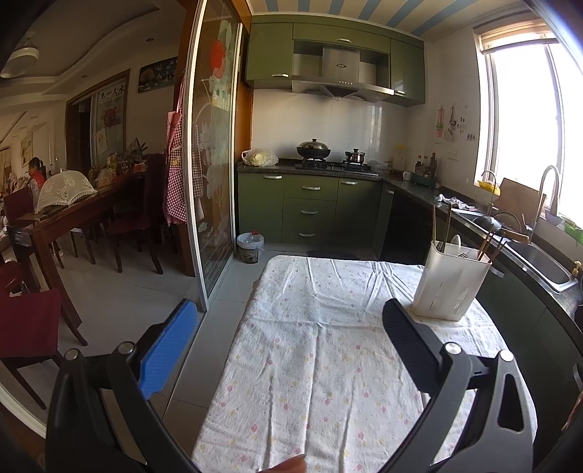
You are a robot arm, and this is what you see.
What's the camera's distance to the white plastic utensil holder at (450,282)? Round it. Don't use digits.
Thirty-six centimetres

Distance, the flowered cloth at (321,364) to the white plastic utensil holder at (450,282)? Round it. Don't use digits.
Thirty centimetres

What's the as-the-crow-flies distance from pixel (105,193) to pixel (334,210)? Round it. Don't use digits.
Two hundred two centimetres

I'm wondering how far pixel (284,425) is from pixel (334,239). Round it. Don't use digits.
One hundred ninety-eight centimetres

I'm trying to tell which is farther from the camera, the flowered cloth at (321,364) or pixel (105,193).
Pixel (105,193)

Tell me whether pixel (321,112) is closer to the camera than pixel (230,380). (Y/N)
N

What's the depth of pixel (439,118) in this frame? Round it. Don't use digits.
One hundred fifty-three centimetres

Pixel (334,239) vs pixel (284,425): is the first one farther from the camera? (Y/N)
Y

